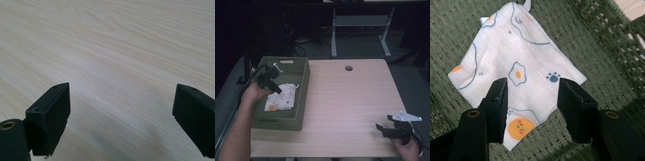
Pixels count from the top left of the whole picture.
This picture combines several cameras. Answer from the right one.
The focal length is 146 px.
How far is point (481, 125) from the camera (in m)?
0.062
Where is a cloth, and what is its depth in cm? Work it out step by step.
Position in the image: (519, 63)
Endpoints: (478, 34), (548, 115)
Apparent size = sqrt((548 - 478)**2 + (115 - 34)**2) = 107 px
Physical size ~ 14.7 cm
Distance = focal length * physical size / apparent size = 146 * 14.7 / 107 = 20.1 cm
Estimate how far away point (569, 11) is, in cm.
21.3
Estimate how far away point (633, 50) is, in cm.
15.8
